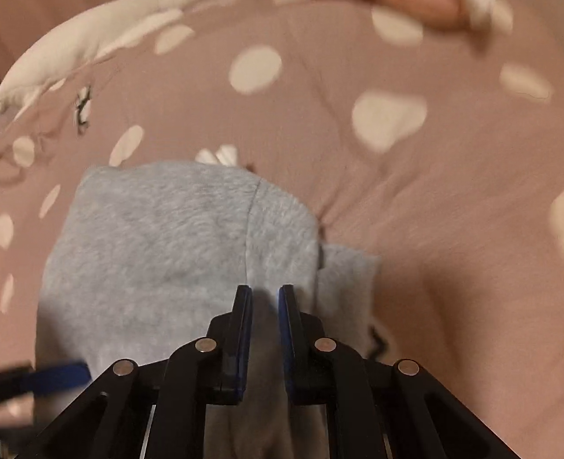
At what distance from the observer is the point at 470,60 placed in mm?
215

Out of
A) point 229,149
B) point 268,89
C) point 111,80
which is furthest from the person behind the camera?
point 111,80

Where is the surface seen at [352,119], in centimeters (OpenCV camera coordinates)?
(6.0, -9.3, 21.1)

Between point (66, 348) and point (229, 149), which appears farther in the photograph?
point (229, 149)

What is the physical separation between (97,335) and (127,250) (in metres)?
0.053

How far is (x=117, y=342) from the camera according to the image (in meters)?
0.115

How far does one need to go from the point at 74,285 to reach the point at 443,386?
0.187 m

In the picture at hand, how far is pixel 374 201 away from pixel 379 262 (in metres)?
0.042

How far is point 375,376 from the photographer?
0.230 ft

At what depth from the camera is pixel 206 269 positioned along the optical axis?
12.8 centimetres

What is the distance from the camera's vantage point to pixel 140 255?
0.134 m

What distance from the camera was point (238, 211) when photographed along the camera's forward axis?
0.140 m

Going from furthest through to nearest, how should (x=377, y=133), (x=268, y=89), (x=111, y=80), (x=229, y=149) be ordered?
(x=111, y=80), (x=268, y=89), (x=229, y=149), (x=377, y=133)

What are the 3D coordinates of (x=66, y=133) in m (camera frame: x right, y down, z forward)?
(-0.404, -0.179, 0.369)

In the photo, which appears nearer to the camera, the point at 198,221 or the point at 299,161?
the point at 198,221

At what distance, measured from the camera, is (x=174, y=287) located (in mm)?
127

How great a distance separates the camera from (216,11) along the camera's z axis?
343 millimetres

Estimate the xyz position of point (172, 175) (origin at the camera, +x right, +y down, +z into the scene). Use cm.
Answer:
(-7.0, -3.4, 16.2)

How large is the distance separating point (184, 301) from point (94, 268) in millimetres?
66

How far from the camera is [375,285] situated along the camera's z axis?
5.57 inches

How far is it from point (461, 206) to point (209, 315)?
161mm

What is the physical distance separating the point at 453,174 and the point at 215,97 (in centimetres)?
26.9
